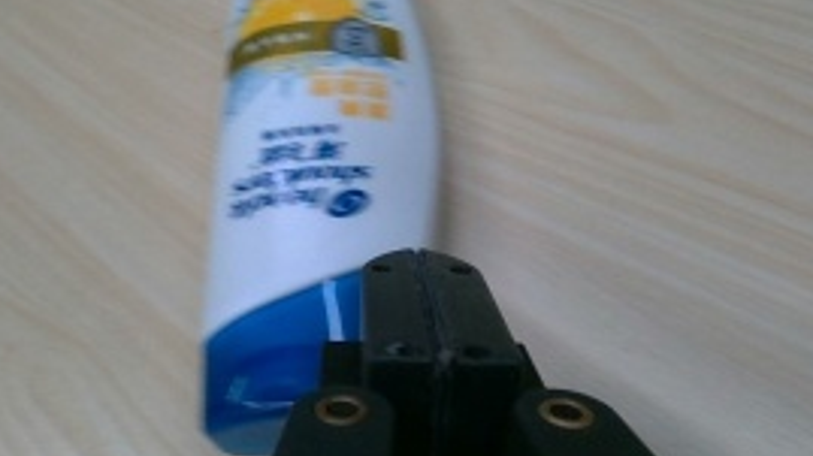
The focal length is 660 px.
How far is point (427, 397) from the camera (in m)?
0.08
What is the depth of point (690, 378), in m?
0.15
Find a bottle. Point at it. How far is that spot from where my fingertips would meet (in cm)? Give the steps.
Where the fingertips would meet: pixel (401, 291), depth: about 11.2 cm
Bottle: pixel (330, 128), depth: about 15.8 cm
Forward = object depth - fingertip depth = 15.8 - 11.2 = 4.6 cm
Right of the fingertips: about -1.3 cm
Down from the fingertips: about -3.7 cm
Distance = sqrt(forward^2 + right^2 + down^2) = sqrt(4.6^2 + (-1.3)^2 + (-3.7)^2) = 6.0 cm
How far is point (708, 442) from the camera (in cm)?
13.9
